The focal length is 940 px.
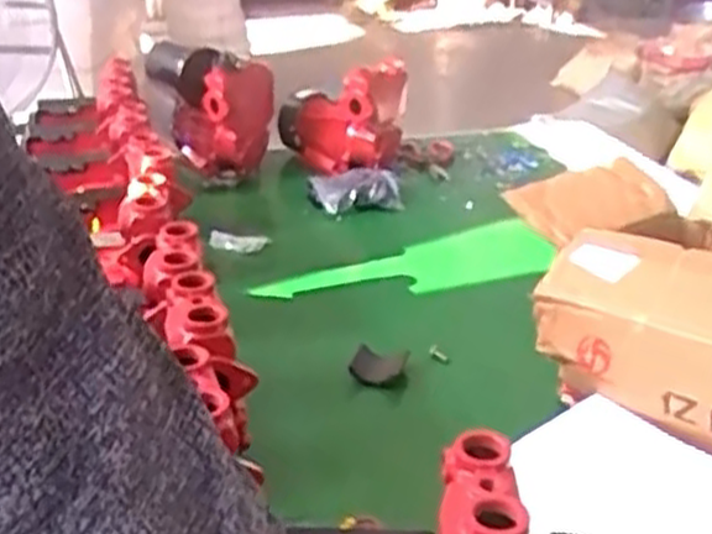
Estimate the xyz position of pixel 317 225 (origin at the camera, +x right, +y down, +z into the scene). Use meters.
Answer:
(-0.068, -0.073, 1.640)

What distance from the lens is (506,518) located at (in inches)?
24.02

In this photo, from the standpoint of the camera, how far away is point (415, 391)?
1086 mm

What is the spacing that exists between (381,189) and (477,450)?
0.958m

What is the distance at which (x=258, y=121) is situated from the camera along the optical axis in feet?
5.592

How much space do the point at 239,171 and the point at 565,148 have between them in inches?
26.54

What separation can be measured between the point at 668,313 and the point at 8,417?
740 millimetres

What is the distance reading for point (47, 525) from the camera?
8.56 inches

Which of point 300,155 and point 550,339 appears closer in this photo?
point 550,339

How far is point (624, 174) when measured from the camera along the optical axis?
1103mm

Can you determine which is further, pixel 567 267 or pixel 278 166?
pixel 278 166

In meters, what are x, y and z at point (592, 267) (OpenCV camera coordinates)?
(0.242, 0.001, 0.967)

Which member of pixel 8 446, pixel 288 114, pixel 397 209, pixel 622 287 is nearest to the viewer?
pixel 8 446

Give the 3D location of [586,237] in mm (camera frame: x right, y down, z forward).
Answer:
(229, -29, 941)

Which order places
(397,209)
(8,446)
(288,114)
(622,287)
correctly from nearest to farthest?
(8,446) → (622,287) → (397,209) → (288,114)

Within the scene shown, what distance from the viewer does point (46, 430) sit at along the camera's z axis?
217 millimetres

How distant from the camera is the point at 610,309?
892 millimetres

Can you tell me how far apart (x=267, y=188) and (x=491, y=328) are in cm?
60.0

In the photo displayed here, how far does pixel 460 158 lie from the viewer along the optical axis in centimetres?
195.7

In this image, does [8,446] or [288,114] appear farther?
[288,114]

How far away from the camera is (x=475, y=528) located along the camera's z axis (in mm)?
597

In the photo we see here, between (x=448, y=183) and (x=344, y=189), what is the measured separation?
191 millimetres

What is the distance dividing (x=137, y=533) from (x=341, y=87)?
1.504 m
